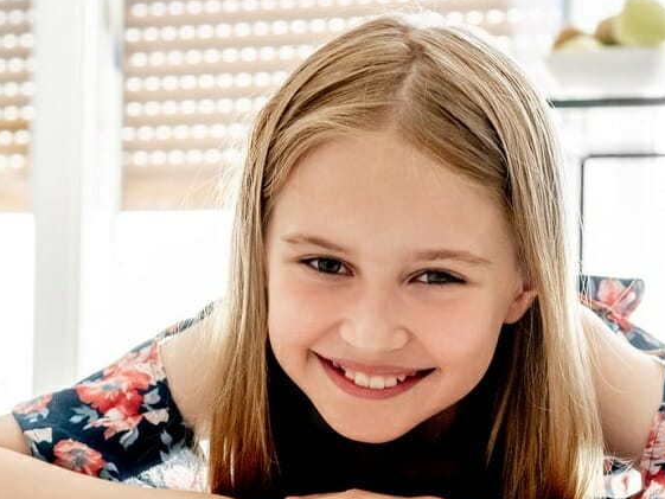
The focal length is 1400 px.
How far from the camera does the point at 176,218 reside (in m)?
3.01

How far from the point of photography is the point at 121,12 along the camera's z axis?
3042 mm

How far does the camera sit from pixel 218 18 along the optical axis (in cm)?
303

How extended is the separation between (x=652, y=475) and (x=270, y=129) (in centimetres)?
43

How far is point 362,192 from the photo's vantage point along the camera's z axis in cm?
98

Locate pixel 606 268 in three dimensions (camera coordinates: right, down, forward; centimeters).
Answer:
(47, 3, 242)

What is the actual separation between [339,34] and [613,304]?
459 mm

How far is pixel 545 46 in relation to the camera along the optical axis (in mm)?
2753

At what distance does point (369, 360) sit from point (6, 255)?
219 centimetres

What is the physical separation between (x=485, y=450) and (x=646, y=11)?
51.0 inches

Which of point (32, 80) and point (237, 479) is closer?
point (237, 479)

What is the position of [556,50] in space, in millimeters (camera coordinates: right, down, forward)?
(364, -323, 2267)

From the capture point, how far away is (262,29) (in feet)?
9.85

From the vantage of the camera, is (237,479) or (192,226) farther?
(192,226)

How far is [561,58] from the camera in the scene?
88.2 inches

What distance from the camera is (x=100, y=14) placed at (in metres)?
3.00

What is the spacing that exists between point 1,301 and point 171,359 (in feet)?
6.30

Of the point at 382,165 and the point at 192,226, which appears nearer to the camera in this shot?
the point at 382,165

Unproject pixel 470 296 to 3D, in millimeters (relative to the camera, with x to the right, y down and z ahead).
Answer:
(97, 34, 985)

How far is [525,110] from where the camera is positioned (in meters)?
1.06

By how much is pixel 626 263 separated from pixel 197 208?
101cm
